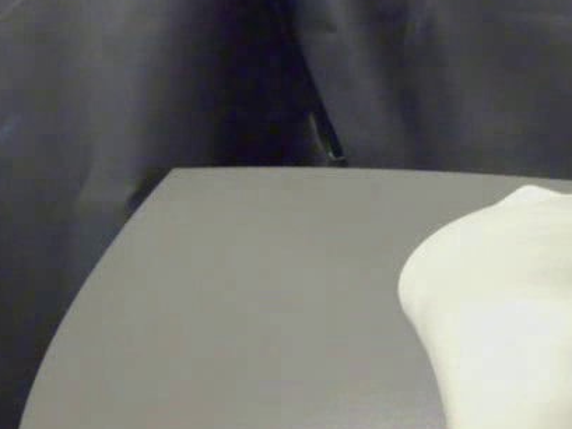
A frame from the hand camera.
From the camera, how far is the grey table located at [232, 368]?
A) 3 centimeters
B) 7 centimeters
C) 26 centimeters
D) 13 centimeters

C

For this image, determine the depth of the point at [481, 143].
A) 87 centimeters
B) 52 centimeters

B

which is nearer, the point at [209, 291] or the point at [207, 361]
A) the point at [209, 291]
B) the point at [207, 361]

B

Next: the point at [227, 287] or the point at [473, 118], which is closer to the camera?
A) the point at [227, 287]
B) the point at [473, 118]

A

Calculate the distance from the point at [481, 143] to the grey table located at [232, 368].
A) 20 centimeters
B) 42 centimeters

B

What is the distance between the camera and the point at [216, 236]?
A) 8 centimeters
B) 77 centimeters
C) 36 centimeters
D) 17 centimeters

C

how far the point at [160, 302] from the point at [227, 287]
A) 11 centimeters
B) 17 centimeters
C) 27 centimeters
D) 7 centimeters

D

